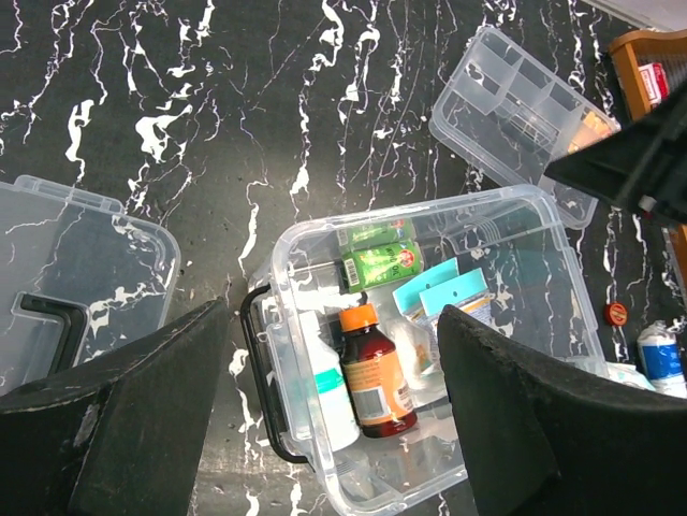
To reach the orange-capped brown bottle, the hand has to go right.
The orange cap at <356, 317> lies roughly 7.2 in from the fingertips.
